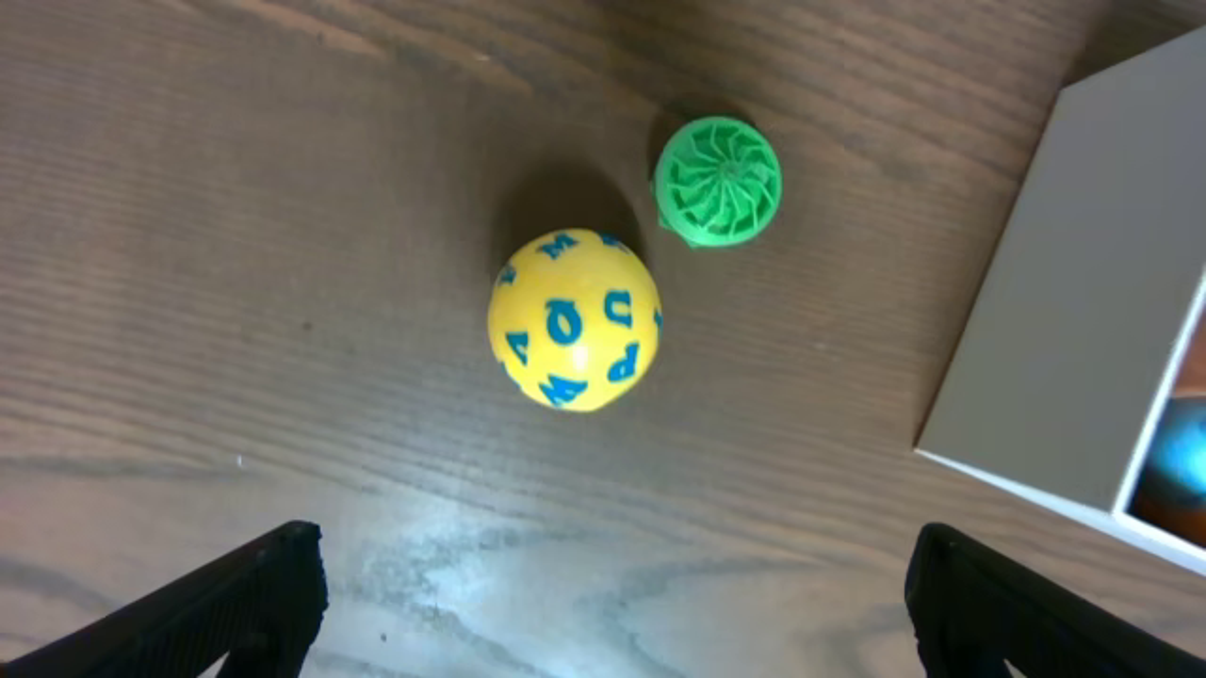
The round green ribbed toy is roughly 51mm across.
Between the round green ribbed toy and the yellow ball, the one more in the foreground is the yellow ball.
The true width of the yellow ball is 61mm.
